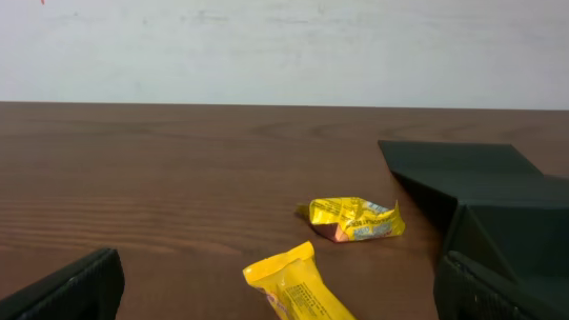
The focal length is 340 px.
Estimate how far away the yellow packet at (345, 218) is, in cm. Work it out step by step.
Actual span: about 9.1 cm
Edges: (308, 221), (400, 216)
Span in pixels = sqrt((400 - 308)^2 + (221 - 216)^2) = 92 px
Distance = focal length * actual span / span in pixels = 340 * 9.1 / 92 = 33.6 cm
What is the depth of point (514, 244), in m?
0.281
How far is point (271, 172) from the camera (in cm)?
43.7
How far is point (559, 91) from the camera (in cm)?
61.7
